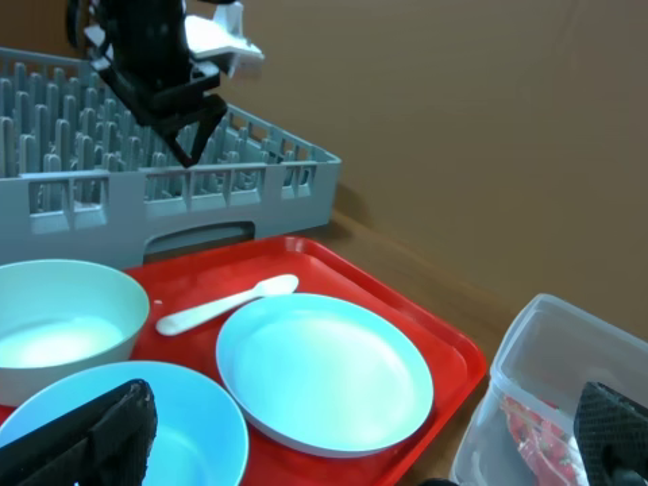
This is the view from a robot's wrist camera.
left/right shift for the bowl at 41,317: Left by 0.250 m
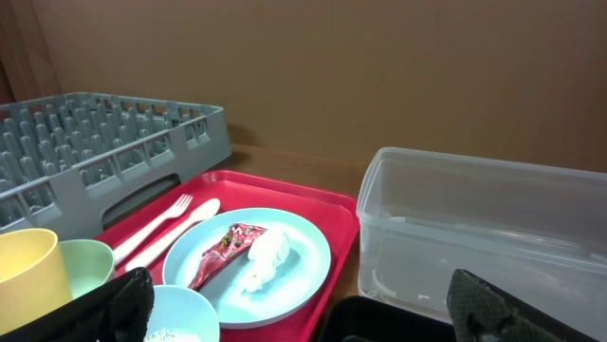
left/right shift for the bowl at 184,314: Left by 0.104 m
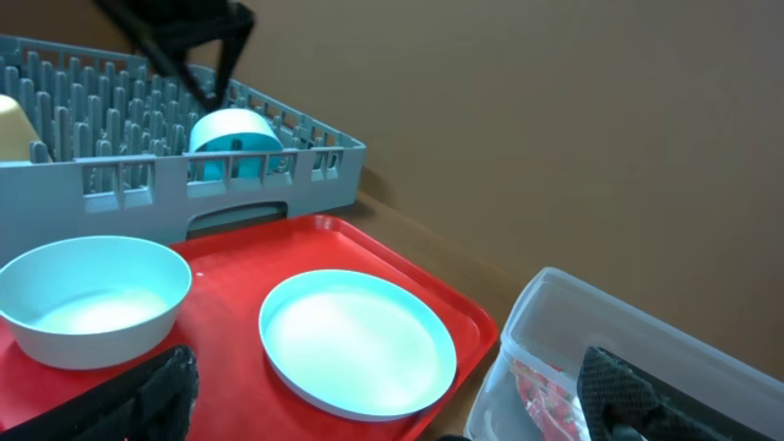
left/right shift for the bowl at 93,289: Left by 0.250 m
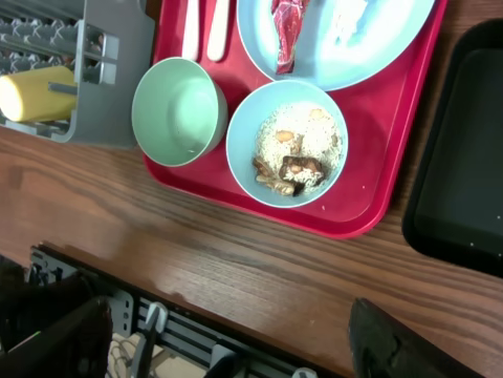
left/right shift for the bowl at 282,92: Right by 0.050 m
